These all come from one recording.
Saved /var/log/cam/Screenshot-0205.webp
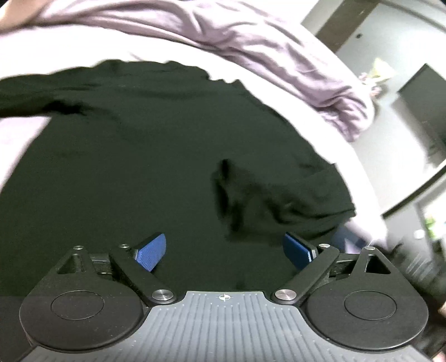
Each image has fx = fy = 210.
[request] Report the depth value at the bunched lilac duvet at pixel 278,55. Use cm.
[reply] 55.2 centimeters
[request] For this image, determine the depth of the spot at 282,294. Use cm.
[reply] 6.1 centimeters
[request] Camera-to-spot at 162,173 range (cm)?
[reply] 21.9 centimeters
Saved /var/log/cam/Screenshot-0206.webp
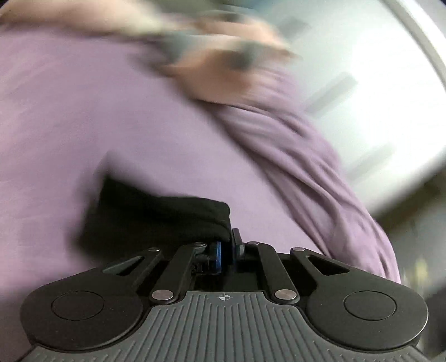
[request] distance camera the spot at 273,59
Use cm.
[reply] 51.2 centimeters
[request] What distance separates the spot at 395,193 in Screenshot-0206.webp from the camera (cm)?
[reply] 169.9 centimeters
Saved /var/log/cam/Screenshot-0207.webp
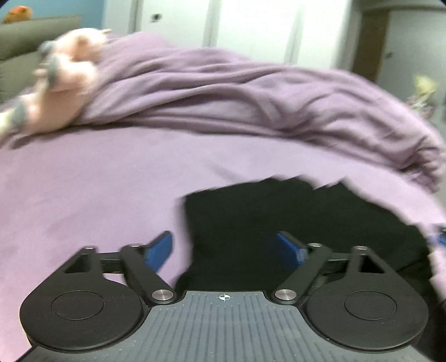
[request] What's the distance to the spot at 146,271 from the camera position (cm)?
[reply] 7.3 centimeters
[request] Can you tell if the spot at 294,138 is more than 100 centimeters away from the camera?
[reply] No
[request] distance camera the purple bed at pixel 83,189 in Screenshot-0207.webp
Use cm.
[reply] 30.5 centimeters
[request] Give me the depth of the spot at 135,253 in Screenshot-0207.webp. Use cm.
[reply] 8.7 centimeters
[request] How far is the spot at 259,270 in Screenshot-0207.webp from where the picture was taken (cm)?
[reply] 22.1 centimeters
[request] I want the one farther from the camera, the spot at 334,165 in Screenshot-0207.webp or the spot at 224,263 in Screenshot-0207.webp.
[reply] The spot at 334,165 in Screenshot-0207.webp
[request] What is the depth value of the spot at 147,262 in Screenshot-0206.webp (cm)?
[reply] 8.0 centimeters
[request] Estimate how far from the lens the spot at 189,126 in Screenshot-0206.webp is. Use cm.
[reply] 42.4 centimeters
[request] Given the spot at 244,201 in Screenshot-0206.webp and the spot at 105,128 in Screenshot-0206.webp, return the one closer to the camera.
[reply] The spot at 105,128 in Screenshot-0206.webp
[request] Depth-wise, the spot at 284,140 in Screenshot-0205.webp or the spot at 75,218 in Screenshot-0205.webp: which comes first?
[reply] The spot at 75,218 in Screenshot-0205.webp
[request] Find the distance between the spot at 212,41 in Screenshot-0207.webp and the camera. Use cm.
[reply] 164.3 centimeters
